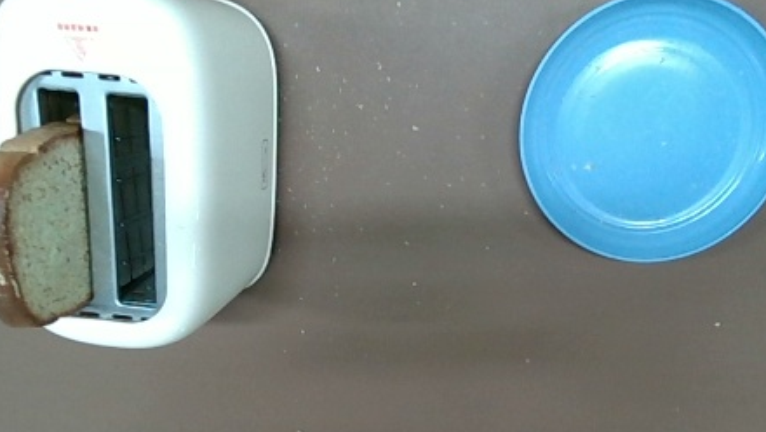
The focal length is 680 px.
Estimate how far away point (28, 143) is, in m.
0.355
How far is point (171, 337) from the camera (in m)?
0.428
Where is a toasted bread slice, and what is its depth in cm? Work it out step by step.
Location: (28, 190)
Endpoints: (24, 135), (34, 324)
Apparent size = √((34 − 24)² + (324 − 135)²) = 189 px
True size ≈ 10.2 cm
Distance = focal length × true size ÷ apparent size = 680 × 10.2 ÷ 189 = 36.7 cm
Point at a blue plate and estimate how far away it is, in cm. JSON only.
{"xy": [658, 114], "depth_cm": 50.8}
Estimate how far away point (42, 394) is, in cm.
63.2
